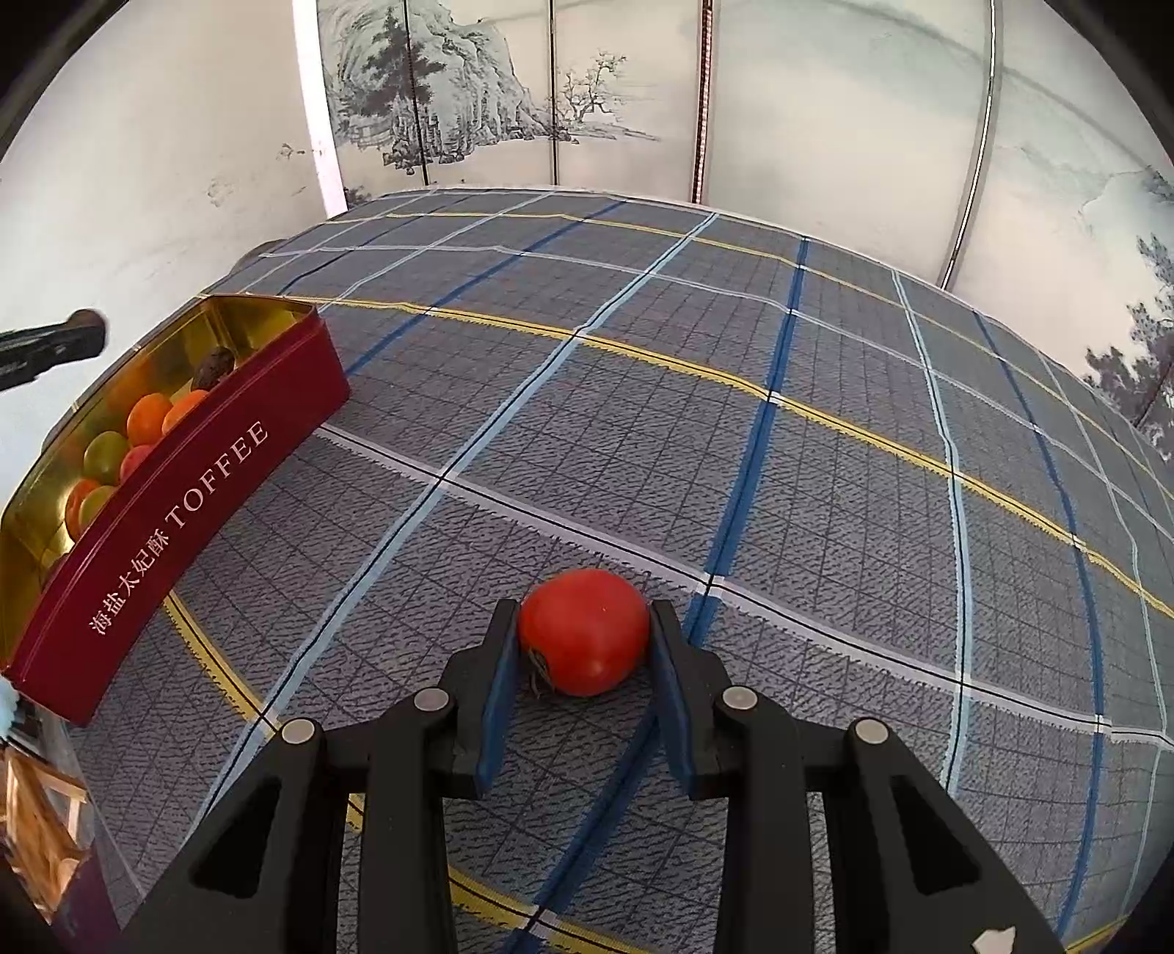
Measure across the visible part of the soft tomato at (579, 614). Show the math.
Real size ≈ 3.1 cm
Edges: (565, 571), (605, 693)
Size in pixels = √((605 − 565)² + (693 − 571)²) = 128 px
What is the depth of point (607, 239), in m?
0.34
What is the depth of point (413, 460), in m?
0.17
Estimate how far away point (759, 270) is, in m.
0.30
